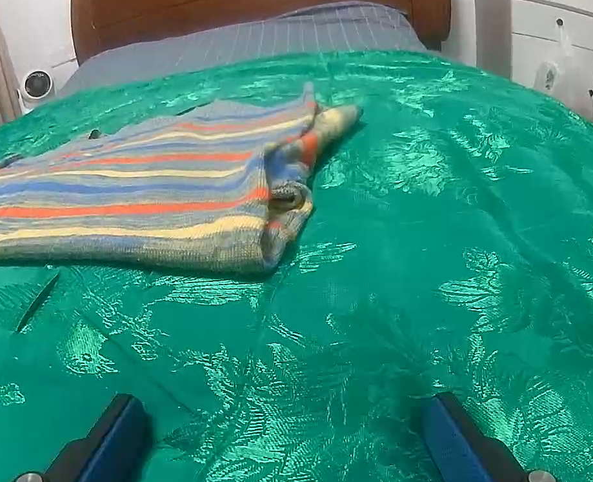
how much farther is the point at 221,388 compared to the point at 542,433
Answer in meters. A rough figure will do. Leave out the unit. 0.03
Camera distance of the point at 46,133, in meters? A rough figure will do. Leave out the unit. 0.59
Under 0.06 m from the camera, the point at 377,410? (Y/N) N.
